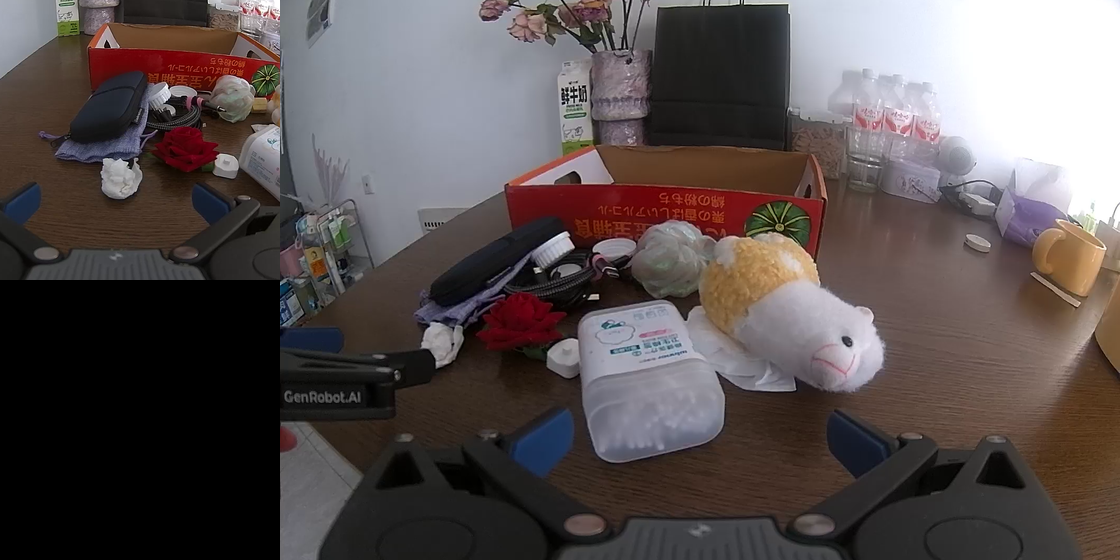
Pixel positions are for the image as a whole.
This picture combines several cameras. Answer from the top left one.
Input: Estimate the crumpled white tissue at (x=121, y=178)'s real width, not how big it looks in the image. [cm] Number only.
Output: 3.7
